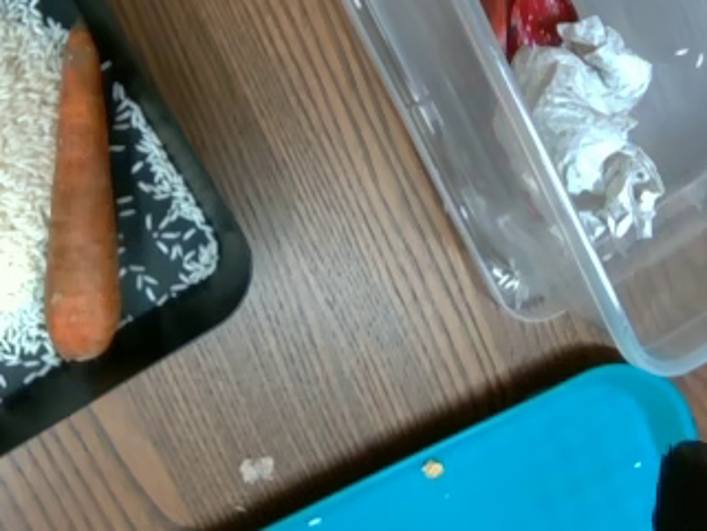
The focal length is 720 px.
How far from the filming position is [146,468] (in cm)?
31.4

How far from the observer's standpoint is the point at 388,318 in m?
0.33

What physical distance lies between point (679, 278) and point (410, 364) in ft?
0.40

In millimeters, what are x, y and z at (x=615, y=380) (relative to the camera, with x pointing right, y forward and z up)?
(128, 362, -56)

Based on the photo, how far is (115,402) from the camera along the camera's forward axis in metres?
0.30

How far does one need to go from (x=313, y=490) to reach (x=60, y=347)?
13.7 cm

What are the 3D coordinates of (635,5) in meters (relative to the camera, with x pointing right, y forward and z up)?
(0.130, 0.329, 0.121)

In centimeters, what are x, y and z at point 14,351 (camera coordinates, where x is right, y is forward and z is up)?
(-13.7, 28.4, -3.4)

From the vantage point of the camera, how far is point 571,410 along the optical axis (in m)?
0.36

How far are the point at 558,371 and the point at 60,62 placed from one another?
26.6 cm

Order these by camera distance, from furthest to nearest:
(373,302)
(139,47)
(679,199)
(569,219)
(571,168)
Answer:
(679,199), (373,302), (139,47), (571,168), (569,219)

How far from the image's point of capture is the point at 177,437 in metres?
0.32

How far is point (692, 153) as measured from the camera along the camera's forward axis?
13.91 inches

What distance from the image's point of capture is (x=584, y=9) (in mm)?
322

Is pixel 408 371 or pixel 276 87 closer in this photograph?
pixel 276 87

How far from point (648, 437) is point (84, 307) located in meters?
0.28

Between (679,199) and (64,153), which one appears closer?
(64,153)

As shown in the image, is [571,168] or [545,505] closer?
[571,168]

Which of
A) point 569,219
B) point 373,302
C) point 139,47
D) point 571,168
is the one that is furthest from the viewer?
point 373,302

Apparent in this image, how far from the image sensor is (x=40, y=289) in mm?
279

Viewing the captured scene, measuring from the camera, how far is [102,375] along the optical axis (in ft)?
0.95

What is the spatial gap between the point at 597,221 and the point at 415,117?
0.09 m

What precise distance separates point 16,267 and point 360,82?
0.525 feet
